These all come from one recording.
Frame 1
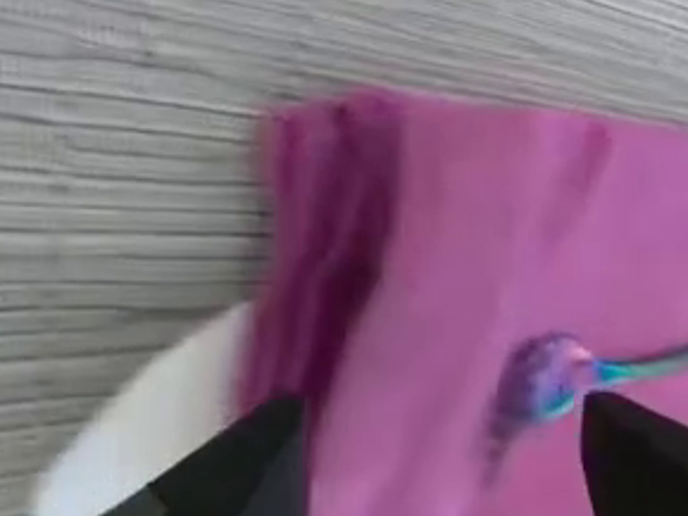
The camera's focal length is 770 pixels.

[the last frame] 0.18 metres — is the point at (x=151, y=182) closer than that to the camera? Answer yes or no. yes
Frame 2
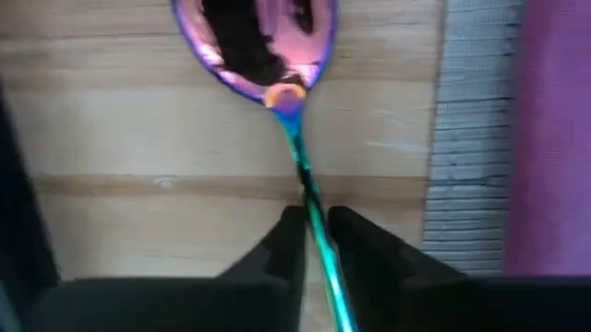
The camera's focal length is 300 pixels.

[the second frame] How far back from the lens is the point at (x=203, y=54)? around 0.098 metres
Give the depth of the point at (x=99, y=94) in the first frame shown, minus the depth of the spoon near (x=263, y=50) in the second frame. 0.020 metres
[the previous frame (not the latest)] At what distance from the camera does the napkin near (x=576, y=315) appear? around 0.179 metres
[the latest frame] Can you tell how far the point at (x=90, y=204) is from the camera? around 0.124 metres
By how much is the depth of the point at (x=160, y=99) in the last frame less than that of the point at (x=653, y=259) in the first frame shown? 0.083 metres
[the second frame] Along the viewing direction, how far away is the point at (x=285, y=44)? around 0.096 metres
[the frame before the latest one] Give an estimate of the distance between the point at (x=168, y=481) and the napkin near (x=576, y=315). around 0.127 metres
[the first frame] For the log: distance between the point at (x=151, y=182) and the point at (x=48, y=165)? around 0.016 metres
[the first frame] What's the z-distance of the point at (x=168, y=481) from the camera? around 0.075 metres
